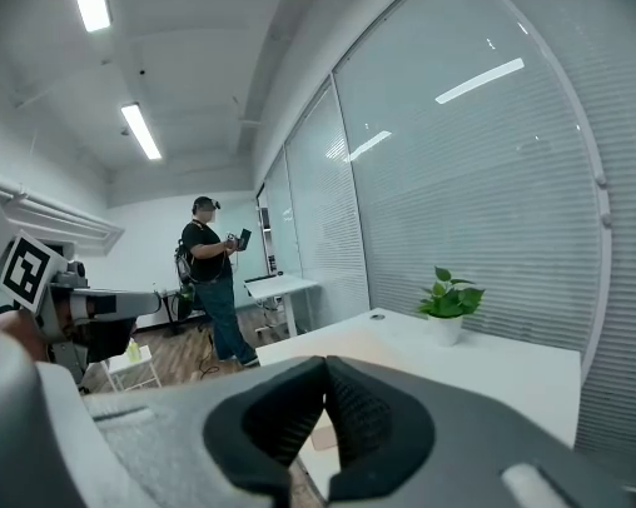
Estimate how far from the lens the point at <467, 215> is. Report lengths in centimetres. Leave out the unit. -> 58.6
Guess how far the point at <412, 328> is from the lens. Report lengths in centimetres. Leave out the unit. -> 61.3
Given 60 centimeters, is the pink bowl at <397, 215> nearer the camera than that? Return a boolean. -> Pink bowl not found
